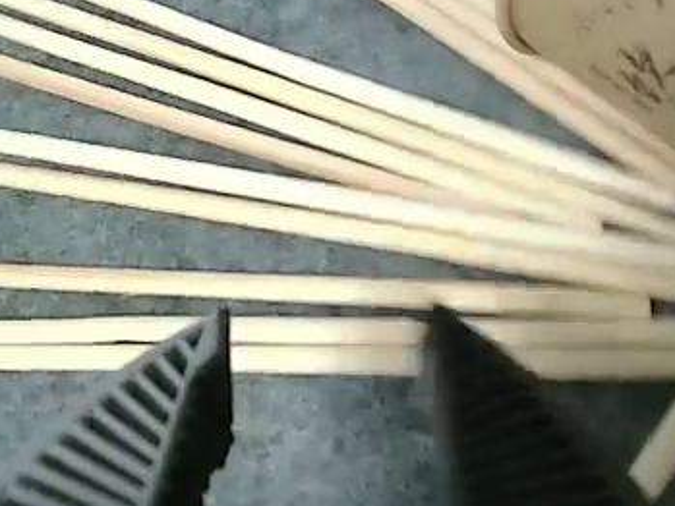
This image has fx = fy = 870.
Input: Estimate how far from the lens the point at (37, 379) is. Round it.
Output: 18 centimetres
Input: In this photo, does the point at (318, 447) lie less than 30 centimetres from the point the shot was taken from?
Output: yes
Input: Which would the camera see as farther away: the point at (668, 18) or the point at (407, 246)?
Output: the point at (407, 246)
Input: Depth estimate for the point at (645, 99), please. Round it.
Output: 14 centimetres
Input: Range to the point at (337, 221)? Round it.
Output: 18 centimetres
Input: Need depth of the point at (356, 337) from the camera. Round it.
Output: 17 centimetres
